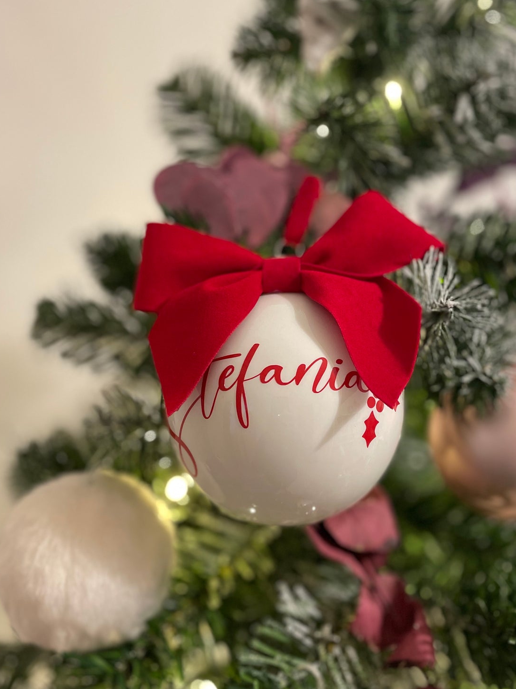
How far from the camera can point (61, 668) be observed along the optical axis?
449 millimetres

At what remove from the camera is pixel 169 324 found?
30 cm

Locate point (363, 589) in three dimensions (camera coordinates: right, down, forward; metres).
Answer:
(0.06, 0.14, 0.35)

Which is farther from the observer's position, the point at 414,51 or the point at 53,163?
the point at 53,163

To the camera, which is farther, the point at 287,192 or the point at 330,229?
the point at 287,192

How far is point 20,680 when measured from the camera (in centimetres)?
50

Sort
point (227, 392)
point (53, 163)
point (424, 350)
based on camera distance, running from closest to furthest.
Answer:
point (227, 392) → point (424, 350) → point (53, 163)

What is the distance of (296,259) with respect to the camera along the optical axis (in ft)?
0.96

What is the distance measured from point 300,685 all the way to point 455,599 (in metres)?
0.11

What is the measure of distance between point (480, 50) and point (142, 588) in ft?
1.39

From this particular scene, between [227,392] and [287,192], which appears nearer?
[227,392]

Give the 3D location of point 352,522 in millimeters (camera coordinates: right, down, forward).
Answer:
(55, 104, 362)

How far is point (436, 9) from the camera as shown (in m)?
0.46

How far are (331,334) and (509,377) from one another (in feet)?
0.48

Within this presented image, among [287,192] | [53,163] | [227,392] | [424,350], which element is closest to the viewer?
[227,392]

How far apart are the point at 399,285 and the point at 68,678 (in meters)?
0.36

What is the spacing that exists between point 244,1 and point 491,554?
0.65 meters

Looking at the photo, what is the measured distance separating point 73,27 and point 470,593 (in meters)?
0.67

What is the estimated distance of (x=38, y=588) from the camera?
1.09ft

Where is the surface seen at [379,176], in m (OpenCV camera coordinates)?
(0.09, -0.12, 0.44)

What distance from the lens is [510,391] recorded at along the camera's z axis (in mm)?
360

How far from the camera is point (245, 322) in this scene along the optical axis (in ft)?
0.90

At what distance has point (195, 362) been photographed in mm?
275
